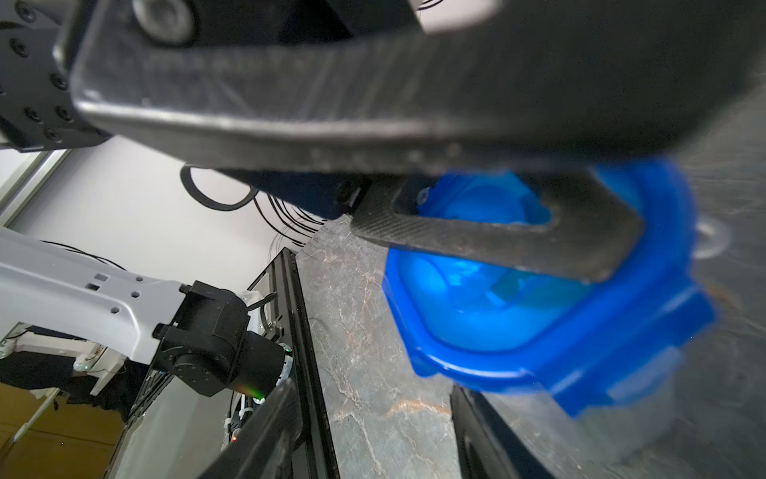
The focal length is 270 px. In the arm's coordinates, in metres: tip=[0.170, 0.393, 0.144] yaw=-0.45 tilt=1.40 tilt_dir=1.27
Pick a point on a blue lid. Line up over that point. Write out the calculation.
Blue lid: at (466, 306)
Where the gripper would land: (518, 470)
Error right in the picture ≈ 0.041 m (measured parallel to the ground, though from here the point appears left of the landing spot)
Error up in the picture ≈ 0.014 m
Picture right, in the arm's axes = (cos(yaw), sin(yaw)) = (cos(-0.45), sin(-0.45)) = (0.900, -0.435)
Picture up, in the arm's axes = (-sin(yaw), cos(yaw)) = (0.435, 0.900)
Move = error right × picture right + error up × picture up = 0.041 × (0.900, -0.435) + 0.014 × (0.435, 0.900) = (0.043, -0.005) m
New position = tip + move = (0.170, 0.393) + (0.043, -0.005) = (0.213, 0.388) m
Length of the move = √(0.043² + (-0.005)²) = 0.043 m
Lined up already (within 0.02 m)? 0.043 ≥ 0.02, so no
